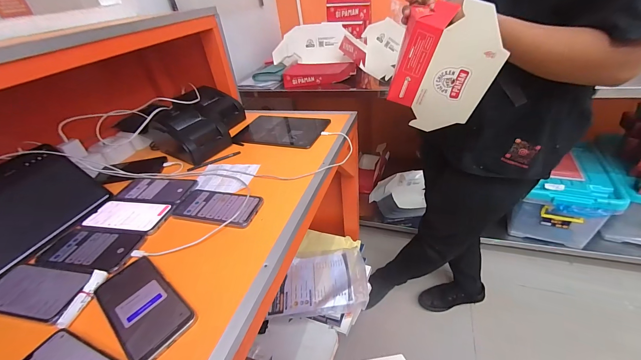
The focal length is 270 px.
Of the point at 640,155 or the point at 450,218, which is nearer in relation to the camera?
the point at 450,218

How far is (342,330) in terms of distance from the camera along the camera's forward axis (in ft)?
3.073

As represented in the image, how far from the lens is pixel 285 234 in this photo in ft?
1.498

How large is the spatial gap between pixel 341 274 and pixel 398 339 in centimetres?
49.9

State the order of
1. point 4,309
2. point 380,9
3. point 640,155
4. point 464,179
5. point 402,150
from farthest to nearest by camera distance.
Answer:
point 402,150 → point 380,9 → point 640,155 → point 464,179 → point 4,309

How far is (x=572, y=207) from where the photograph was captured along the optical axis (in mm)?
1034

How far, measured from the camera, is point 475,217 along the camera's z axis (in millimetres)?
809

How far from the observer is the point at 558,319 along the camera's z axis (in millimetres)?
1120

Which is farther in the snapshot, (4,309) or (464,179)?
(464,179)

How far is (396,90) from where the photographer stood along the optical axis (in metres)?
0.636

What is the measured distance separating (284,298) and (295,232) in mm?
552

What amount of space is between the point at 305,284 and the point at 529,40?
2.956 feet

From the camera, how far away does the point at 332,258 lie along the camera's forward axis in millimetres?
1016

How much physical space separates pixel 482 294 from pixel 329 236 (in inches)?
27.38

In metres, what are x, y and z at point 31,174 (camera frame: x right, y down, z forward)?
(-0.579, -0.010, 0.547)

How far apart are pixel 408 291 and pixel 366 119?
1074 mm

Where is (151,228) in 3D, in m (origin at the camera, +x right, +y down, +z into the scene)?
(-0.315, 0.092, 0.510)

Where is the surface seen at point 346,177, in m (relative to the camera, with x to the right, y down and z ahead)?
(0.090, -0.009, 0.950)

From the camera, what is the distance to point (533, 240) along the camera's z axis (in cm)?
124.2

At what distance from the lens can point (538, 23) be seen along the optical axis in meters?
0.537

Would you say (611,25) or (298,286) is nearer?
(611,25)

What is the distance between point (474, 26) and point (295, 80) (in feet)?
2.477

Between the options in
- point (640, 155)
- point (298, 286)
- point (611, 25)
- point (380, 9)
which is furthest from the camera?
point (380, 9)
